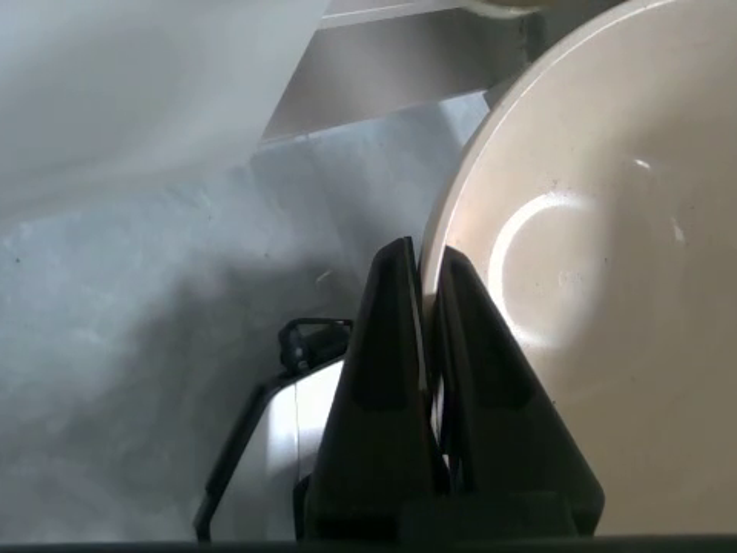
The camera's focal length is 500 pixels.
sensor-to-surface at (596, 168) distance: 14.8 cm.
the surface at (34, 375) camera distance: 61.4 cm.
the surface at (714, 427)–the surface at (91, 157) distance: 40.3 cm.
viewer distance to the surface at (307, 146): 73.5 cm.
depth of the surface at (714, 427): 15.0 cm.
